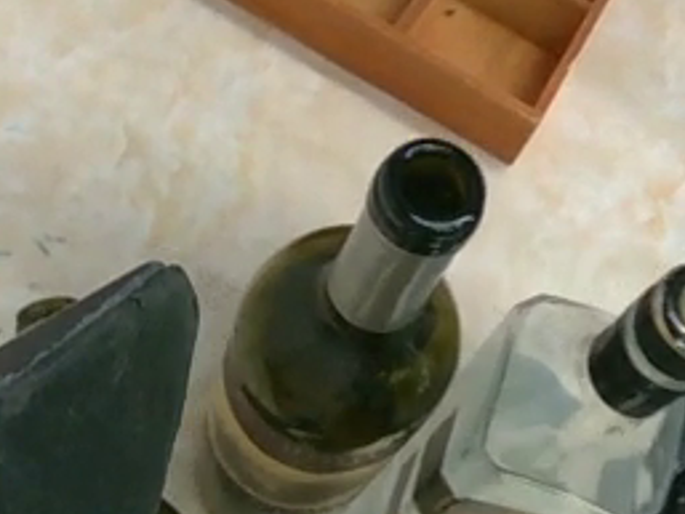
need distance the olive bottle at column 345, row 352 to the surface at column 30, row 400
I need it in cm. Just about 25.1 cm.
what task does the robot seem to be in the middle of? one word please grasping
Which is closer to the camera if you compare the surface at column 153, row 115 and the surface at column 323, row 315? The surface at column 323, row 315 is closer to the camera.
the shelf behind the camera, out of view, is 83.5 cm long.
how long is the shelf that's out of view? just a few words 83.5 cm long
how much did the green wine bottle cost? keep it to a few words can't tell from the photo
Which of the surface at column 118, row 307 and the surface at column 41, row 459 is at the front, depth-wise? The surface at column 41, row 459 is nearer the lens.
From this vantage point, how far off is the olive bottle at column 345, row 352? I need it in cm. Looks like 35.6 cm.
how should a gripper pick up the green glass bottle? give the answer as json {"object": "green glass bottle", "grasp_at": "neck", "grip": "gentle but firm", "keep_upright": true, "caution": "glass can break, and other items are close by"}
